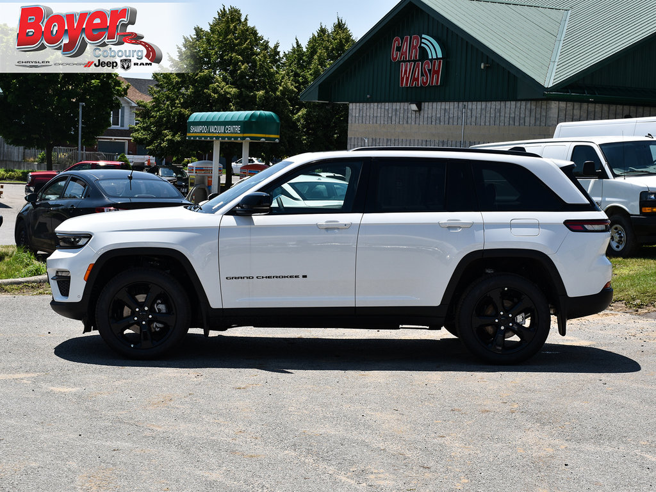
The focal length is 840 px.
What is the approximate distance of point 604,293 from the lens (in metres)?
7.40

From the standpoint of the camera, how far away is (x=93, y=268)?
7219 mm

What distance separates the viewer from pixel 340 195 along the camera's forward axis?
287 inches

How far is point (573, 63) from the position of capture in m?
21.5

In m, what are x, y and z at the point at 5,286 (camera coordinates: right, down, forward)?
(-4.36, 0.54, 11.38)

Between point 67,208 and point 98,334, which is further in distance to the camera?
point 67,208

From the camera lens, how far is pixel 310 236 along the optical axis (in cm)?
710

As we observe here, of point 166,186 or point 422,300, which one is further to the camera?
point 166,186

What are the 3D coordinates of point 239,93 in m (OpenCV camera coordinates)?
(-5.08, -8.70, 48.19)

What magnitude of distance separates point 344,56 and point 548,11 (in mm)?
6680

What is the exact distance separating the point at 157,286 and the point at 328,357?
1706 mm

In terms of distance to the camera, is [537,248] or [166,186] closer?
[537,248]

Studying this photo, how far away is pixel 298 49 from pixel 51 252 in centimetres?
5034

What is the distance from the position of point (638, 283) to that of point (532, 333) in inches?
195

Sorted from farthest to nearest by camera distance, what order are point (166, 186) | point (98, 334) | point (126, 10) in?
point (126, 10)
point (166, 186)
point (98, 334)

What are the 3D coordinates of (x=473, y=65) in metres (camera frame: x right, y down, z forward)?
(4.16, -5.19, 24.14)

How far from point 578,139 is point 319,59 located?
4340 centimetres

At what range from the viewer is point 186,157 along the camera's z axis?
191 ft

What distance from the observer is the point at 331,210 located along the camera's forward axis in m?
7.20

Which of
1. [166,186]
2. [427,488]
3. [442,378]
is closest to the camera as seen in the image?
[427,488]

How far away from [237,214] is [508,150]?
261 centimetres

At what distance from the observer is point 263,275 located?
7.12m

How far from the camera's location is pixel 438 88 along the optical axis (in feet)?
83.6
